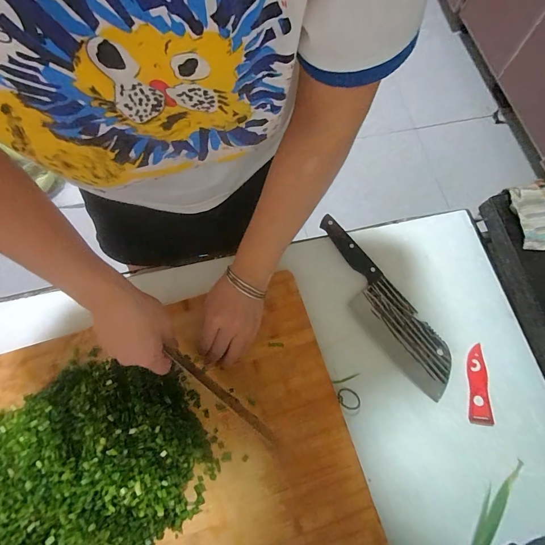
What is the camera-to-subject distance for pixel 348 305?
19.65 inches

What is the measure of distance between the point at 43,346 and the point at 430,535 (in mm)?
553

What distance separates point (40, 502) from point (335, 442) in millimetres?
346

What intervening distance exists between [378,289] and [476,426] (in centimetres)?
22.1

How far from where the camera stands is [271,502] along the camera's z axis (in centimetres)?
39.5

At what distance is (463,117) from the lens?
1650 millimetres

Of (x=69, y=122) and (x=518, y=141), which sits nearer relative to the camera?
(x=69, y=122)

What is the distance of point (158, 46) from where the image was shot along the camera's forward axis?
20.1 cm

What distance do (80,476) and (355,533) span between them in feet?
1.048

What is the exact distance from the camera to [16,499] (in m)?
0.371

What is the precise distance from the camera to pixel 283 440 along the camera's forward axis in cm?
41.7

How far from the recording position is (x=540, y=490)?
41.7 cm

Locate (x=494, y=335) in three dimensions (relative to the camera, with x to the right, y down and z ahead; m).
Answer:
(0.328, 0.093, 0.486)

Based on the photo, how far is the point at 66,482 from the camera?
14.40 inches

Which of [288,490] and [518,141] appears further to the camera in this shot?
[518,141]

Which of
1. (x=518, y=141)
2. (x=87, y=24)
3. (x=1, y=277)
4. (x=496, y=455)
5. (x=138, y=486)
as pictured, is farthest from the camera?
(x=518, y=141)

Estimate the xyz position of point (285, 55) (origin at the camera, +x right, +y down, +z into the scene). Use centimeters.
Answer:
(0.9, -15.9, 24.1)

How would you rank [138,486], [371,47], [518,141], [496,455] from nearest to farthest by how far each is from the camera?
1. [371,47]
2. [138,486]
3. [496,455]
4. [518,141]

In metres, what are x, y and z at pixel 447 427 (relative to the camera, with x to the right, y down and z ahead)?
(0.233, 0.207, 0.439)

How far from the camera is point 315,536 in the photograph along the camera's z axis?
0.382 m

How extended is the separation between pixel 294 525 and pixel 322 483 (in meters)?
0.056

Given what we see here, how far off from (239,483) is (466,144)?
1.647 meters

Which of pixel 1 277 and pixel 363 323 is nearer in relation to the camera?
pixel 363 323
